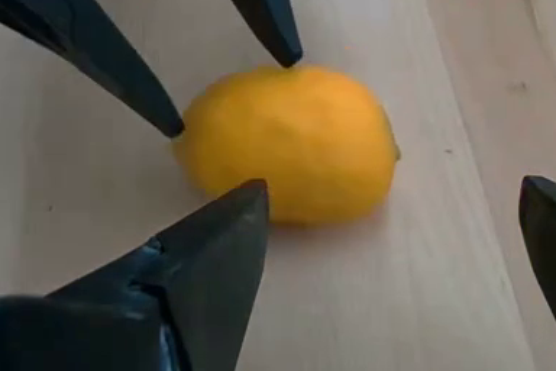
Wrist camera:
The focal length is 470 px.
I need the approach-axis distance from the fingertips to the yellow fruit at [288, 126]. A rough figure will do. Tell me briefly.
About 4 cm along the axis.
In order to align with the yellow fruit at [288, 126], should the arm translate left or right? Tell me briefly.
Left, that's it.
